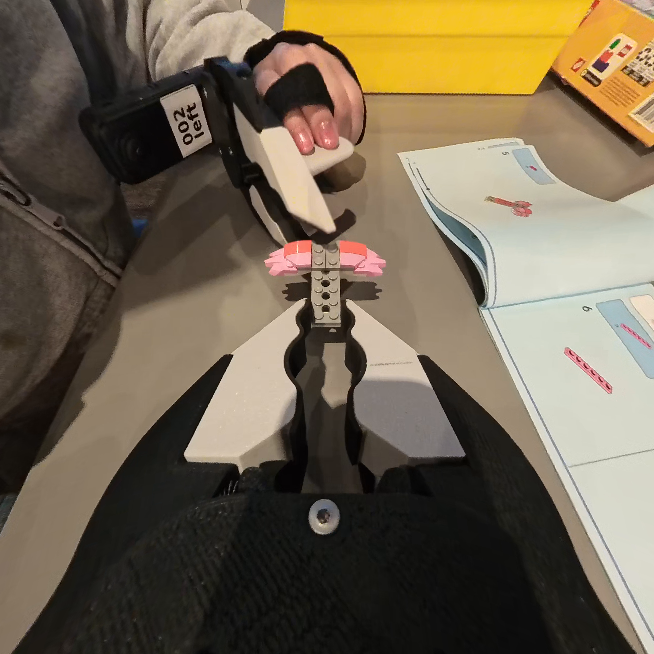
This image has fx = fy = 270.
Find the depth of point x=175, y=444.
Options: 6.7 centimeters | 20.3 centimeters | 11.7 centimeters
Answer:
6.7 centimeters
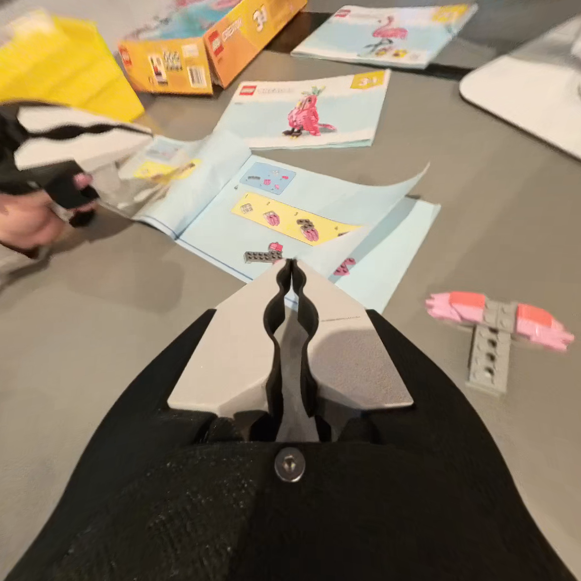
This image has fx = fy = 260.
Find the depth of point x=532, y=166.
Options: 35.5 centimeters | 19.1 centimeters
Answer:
19.1 centimeters
